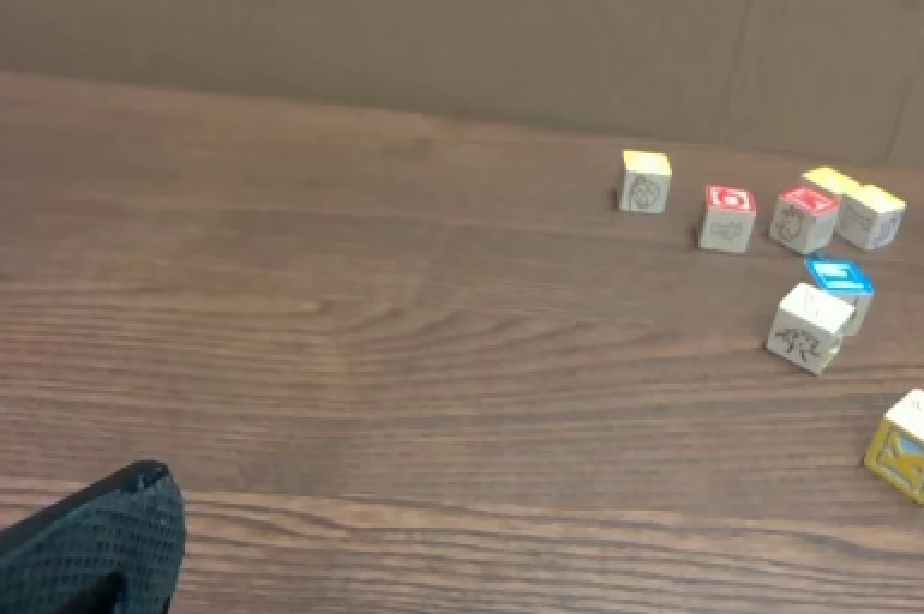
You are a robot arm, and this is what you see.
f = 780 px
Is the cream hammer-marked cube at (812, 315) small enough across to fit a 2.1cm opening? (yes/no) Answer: No.
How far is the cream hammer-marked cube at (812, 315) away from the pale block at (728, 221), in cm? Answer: ~10cm
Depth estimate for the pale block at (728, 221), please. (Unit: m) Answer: Roughly 0.47m.
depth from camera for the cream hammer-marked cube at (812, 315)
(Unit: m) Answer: 0.39m from the camera.
